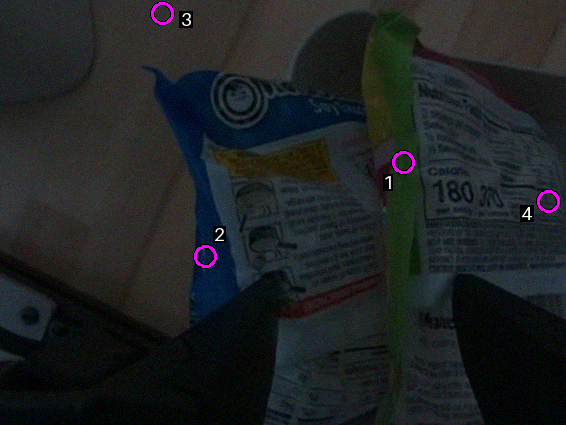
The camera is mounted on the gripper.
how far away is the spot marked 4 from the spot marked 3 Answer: 20.3 centimetres
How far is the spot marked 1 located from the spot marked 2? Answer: 5.3 centimetres
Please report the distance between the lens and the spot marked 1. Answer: 11.1 centimetres
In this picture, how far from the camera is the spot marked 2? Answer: 11.2 centimetres
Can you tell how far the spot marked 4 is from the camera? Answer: 13.3 centimetres
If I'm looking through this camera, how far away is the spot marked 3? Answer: 24.1 centimetres
